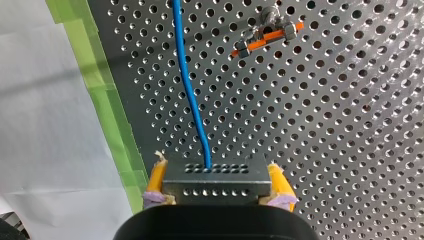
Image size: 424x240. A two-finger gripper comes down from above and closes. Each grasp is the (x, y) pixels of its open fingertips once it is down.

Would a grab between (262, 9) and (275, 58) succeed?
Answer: Yes

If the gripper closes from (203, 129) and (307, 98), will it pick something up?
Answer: No

